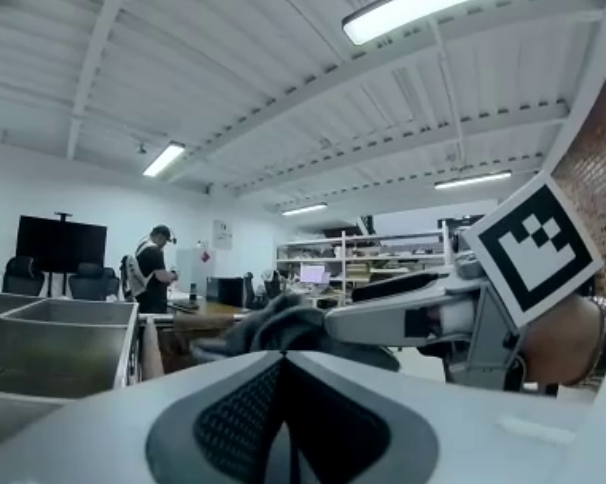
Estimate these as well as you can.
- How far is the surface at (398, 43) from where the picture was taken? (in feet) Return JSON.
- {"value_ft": 5.5}
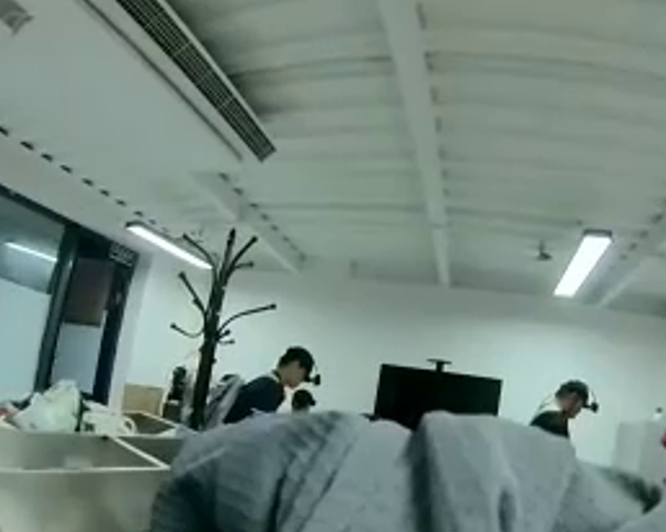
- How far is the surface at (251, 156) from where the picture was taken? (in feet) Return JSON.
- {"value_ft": 9.4}
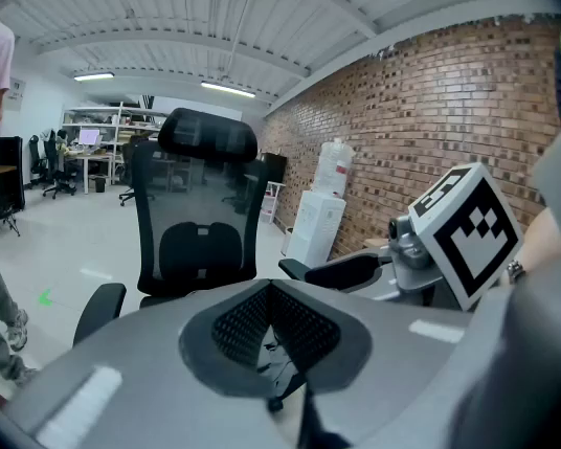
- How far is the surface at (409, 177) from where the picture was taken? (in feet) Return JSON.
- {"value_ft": 3.7}
